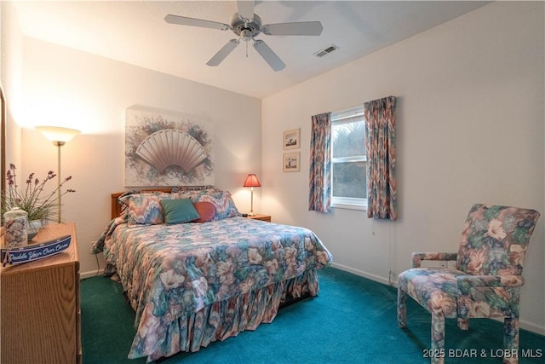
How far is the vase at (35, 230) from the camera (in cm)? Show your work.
Edges: (31, 220), (31, 241)
Real size ≈ 12.7 cm
Apparent size = 241 - 220 = 21 px
Focal length ≈ 240 px
Distance from the camera = focal length * real size / apparent size = 240 * 12.7 / 21 = 145.1 cm
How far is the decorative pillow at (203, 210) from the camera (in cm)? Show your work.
Edges: (194, 208), (215, 208)
Real size ≈ 26.5 cm
Apparent size = 215 - 194 = 21 px
Distance from the camera = focal length * real size / apparent size = 240 * 26.5 / 21 = 302.9 cm
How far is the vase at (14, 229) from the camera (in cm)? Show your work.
Edges: (15, 206), (15, 247)
Real size ≈ 20.8 cm
Apparent size = 247 - 206 = 41 px
Distance from the camera = focal length * real size / apparent size = 240 * 20.8 / 41 = 121.8 cm
